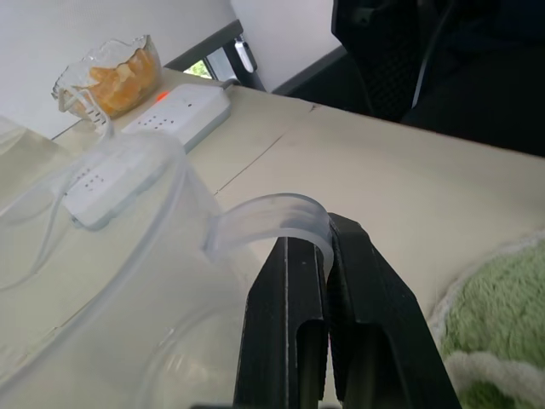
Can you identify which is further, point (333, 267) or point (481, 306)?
point (481, 306)

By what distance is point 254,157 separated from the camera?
27.5 centimetres

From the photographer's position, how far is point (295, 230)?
3.02 inches

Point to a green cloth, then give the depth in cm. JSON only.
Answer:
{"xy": [502, 325], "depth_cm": 9.8}

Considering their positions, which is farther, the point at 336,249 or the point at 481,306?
the point at 481,306

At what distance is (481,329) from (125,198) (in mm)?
273

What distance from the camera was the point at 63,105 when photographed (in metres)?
0.449

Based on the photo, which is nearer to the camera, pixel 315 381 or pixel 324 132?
pixel 315 381

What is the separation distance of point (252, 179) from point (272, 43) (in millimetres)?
686

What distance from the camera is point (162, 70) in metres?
0.526

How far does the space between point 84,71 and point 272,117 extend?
14.45 inches

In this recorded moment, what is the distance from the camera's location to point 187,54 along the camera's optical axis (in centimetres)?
80.2

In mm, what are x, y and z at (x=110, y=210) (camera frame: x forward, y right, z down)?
(285, -136, 5)

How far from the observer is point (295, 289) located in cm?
6.3

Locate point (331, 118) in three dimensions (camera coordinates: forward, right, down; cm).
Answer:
(27.7, 5.1, -7.1)

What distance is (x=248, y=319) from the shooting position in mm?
62

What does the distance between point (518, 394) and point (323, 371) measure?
62 mm

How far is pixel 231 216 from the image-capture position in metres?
0.088
